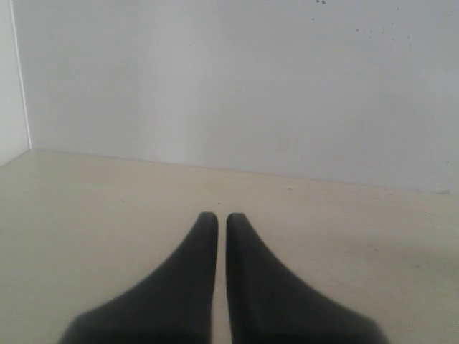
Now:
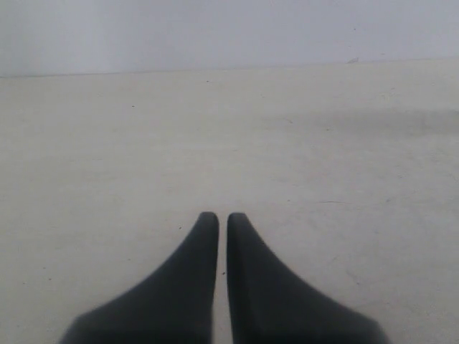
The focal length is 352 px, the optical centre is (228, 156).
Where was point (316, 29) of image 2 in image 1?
[412, 157]
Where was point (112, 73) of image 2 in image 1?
[208, 168]
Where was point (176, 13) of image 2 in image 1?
[276, 126]
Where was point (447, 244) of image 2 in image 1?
out of view
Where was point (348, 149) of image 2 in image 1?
[447, 296]
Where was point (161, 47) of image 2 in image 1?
[256, 153]
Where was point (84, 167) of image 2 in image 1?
hidden
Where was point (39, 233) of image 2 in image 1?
hidden
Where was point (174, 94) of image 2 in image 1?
[262, 198]
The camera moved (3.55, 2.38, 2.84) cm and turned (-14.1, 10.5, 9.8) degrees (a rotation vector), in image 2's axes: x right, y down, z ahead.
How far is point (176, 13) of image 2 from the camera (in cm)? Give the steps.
Match in image 1: (276, 126)
Lens distortion: small
Without the rotation = (276, 126) rotated by (14.1, -10.5, -9.8) degrees = (198, 33)
Disparity in x = 198 - 176 = 22 px
Pixels from centre = 198 - 228 = -30 px
Depth = (focal length * move right - pixels from centre * move ahead) / disparity = (352 * 3.55 - (-30) * 2.84) / 22 = (1249.6 - (-85.2)) / 22 = 1334.8 / 22 = 60.7 cm
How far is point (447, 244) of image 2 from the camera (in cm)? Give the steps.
Match in image 1: out of view, so can't triangulate
Depth by eye ~ 33.7 cm
